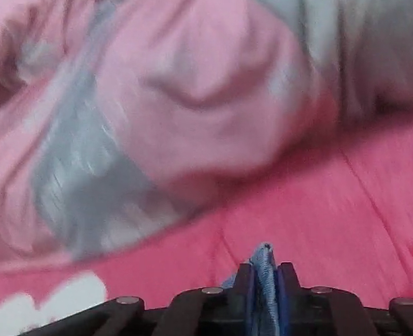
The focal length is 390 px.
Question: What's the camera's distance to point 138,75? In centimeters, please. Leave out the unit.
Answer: 35.5

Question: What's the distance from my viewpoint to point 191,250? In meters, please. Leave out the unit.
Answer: 0.341

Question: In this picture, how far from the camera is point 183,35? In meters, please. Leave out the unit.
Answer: 0.357

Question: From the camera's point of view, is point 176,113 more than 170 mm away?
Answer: Yes

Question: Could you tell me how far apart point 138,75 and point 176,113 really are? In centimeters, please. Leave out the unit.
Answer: 5.2

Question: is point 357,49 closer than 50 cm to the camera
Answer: Yes

